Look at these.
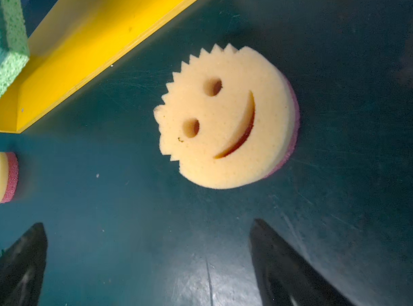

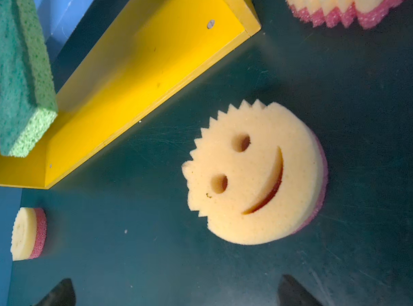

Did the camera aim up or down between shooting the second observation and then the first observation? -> down
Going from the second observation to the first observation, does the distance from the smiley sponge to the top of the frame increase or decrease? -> decrease
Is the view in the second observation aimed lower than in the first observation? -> no
